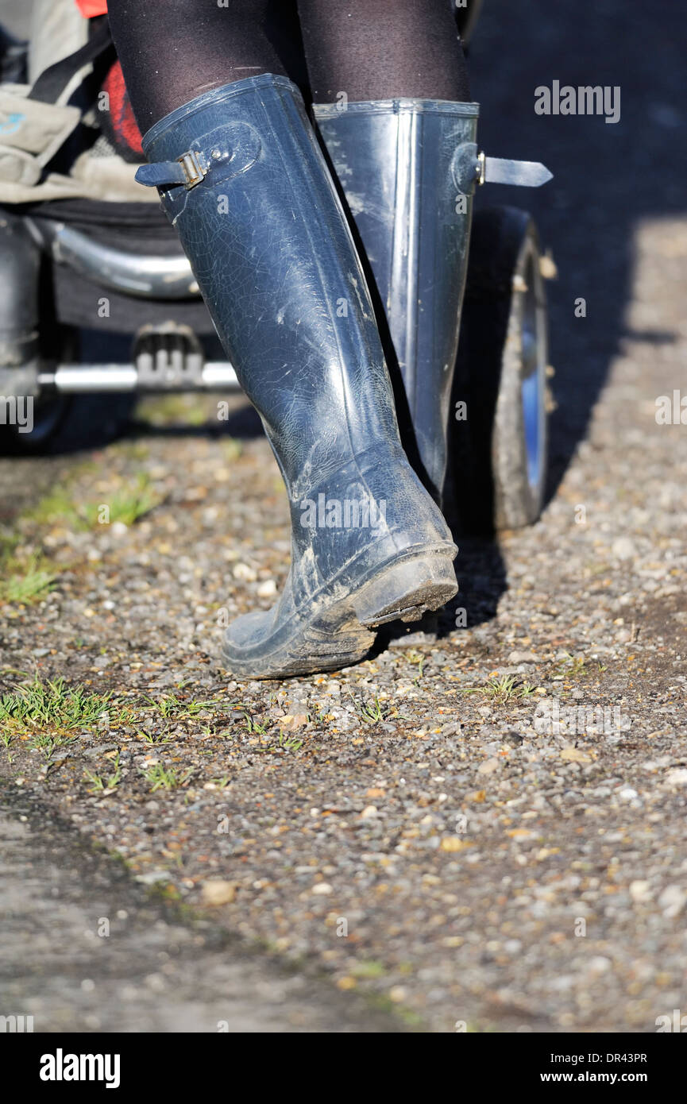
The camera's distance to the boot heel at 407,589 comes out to 1.1 m.
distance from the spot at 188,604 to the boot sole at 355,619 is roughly 0.3 m
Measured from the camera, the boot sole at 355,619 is 1.1 m away.
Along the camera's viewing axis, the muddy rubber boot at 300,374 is 1.1 m out.
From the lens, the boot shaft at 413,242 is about 1.2 m away.
